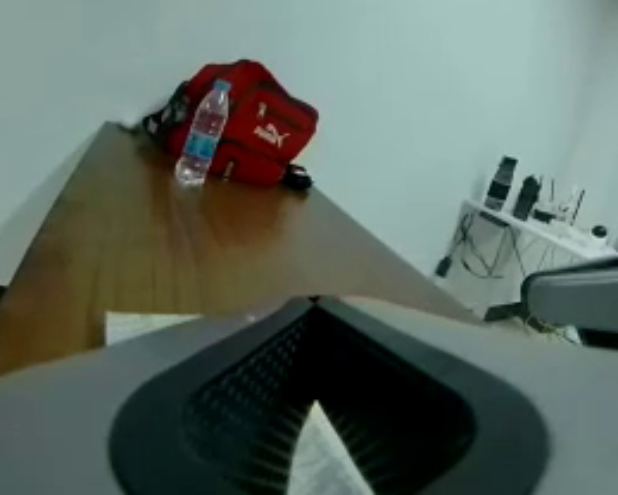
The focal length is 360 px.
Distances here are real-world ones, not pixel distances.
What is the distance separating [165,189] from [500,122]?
152.4cm

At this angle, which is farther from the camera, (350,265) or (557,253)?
(557,253)

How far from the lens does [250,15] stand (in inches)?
33.58

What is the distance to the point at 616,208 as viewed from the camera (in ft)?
7.238

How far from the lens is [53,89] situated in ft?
2.471

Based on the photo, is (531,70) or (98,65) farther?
(531,70)

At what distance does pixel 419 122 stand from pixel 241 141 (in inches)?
31.57

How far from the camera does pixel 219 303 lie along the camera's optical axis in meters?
0.388

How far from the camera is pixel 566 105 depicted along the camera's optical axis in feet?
5.651

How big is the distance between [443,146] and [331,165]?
532 millimetres

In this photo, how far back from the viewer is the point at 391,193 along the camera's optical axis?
1.382 meters

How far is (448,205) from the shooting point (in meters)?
1.570

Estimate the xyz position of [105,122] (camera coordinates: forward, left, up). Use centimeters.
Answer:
(85.1, 55.8, 31.1)

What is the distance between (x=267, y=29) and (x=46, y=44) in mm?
617

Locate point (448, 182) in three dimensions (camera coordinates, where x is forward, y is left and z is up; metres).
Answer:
(1.499, -0.607, 0.263)

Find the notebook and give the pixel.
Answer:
(146, 327)

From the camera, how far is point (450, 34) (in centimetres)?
115.6
